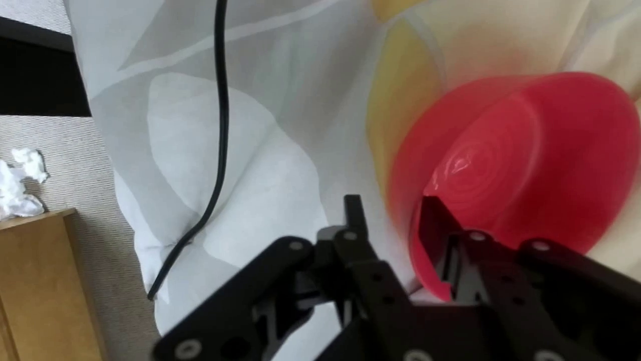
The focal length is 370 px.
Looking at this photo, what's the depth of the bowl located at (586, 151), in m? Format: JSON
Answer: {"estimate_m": 0.182}
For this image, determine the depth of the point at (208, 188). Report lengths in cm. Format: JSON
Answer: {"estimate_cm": 23.2}
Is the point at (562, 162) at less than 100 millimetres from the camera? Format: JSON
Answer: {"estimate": false}
